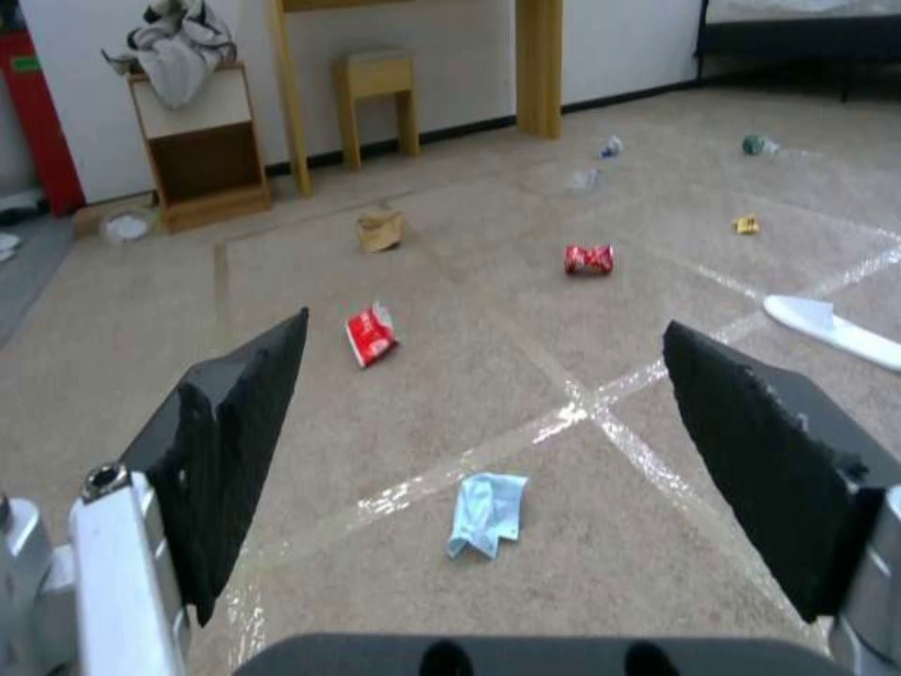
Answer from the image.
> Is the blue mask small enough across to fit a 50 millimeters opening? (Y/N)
N
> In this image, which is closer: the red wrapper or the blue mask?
blue mask
